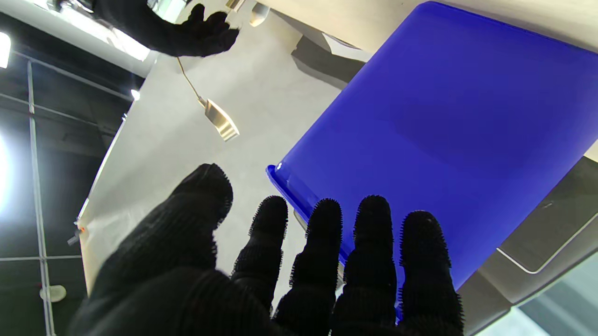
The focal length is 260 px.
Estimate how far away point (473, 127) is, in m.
0.211
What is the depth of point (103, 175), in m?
1.075
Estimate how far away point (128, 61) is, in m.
5.223
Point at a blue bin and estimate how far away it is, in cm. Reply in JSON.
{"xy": [455, 129], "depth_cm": 21.7}
